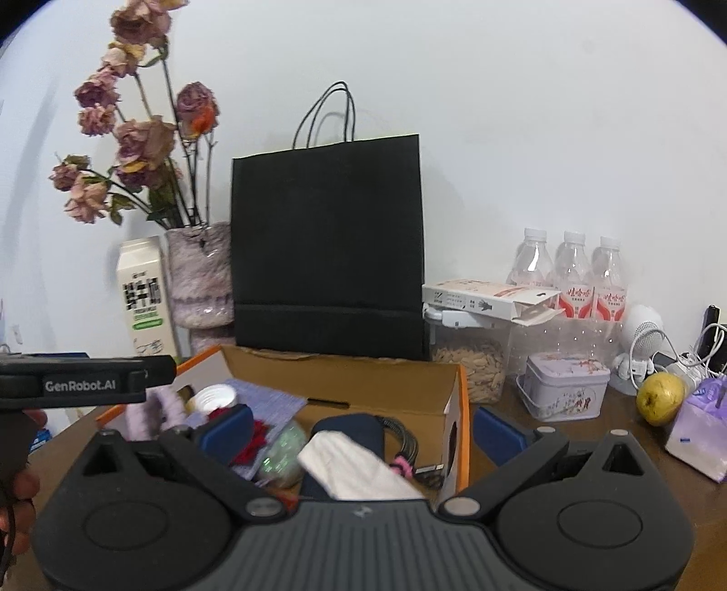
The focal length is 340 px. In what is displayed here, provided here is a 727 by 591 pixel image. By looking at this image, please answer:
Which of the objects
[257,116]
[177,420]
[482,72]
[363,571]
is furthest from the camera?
[257,116]

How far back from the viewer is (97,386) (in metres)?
0.124

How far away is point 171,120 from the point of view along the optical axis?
1.575 feet

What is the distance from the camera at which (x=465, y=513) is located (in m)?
0.054

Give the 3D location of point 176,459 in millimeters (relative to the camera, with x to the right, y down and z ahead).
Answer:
(-45, 32, 68)

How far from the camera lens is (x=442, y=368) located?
37.2cm

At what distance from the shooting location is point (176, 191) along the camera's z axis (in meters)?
0.393

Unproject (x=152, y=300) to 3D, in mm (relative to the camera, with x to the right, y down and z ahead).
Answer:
(-312, -40, 424)

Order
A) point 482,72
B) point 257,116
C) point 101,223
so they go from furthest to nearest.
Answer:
1. point 101,223
2. point 257,116
3. point 482,72

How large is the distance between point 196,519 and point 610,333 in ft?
1.706

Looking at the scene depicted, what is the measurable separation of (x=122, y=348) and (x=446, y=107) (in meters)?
0.841

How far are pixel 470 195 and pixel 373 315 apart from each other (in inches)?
8.84

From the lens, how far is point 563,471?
75 mm

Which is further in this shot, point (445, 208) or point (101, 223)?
point (101, 223)

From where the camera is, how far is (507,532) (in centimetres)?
4.6

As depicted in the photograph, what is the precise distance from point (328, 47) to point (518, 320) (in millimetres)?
491

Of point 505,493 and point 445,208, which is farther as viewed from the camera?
point 445,208

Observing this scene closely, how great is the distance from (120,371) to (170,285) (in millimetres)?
351

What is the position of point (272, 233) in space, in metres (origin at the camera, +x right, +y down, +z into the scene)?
(-0.115, -0.116, 0.398)

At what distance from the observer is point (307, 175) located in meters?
0.368

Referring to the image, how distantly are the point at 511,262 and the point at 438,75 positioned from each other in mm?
302

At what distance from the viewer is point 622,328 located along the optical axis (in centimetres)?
39.3

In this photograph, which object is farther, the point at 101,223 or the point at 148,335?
the point at 101,223
